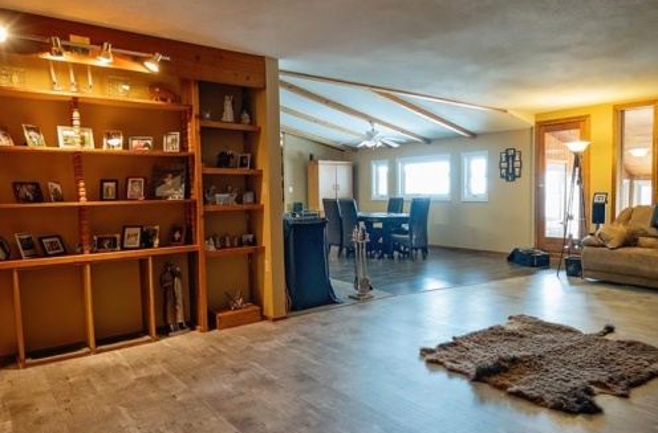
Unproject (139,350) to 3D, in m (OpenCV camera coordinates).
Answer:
(-1.33, 0.98, 3.81)

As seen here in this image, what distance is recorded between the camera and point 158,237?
4.17 meters

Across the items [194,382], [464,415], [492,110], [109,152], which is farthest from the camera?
[492,110]

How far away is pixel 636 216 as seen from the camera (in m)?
5.59

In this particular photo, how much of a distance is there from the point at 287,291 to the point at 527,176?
4.82 metres

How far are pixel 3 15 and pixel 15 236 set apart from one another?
4.63ft

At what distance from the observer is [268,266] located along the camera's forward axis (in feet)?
14.7

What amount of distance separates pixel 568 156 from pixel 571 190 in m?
0.87

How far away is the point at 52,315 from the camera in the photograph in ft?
12.8

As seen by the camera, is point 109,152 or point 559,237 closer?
point 109,152

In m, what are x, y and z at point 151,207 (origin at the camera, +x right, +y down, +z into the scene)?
(-1.39, -0.07, 4.26)

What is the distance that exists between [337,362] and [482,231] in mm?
5934

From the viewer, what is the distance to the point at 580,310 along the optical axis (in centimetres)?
418

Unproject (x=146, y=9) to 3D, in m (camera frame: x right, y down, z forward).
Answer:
(-1.10, -1.29, 3.35)

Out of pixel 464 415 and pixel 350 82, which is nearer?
pixel 464 415

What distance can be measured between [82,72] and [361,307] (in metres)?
2.91

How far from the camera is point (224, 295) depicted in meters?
4.55

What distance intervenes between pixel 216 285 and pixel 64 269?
1.13 metres

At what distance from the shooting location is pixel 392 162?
10356 mm

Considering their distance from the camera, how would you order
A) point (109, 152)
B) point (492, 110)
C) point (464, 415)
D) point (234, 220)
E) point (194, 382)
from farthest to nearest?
point (492, 110) → point (234, 220) → point (109, 152) → point (194, 382) → point (464, 415)

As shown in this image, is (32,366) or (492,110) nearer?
(32,366)

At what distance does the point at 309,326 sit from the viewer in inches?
164

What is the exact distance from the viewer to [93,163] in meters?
4.02
